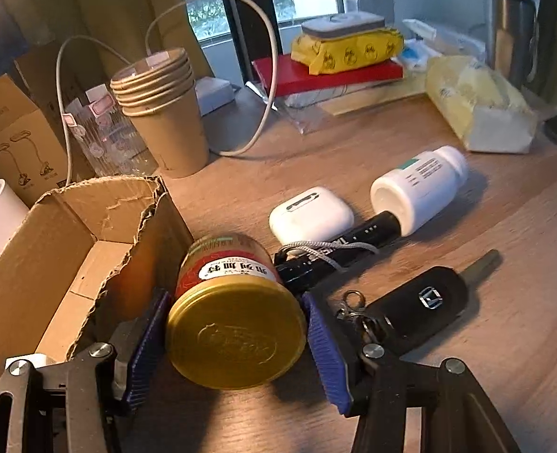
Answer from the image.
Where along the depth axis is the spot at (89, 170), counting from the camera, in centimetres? 28.5 centimeters.
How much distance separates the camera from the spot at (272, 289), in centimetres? 9.8 centimeters.
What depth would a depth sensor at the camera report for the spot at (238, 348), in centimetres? 10.1 centimeters.
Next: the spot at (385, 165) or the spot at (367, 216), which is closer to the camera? The spot at (367, 216).
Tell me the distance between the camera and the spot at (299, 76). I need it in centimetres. 30.7 centimeters.
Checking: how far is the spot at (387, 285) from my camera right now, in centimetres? 17.2 centimeters.
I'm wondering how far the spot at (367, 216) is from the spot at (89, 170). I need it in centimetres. 30.0 centimeters.
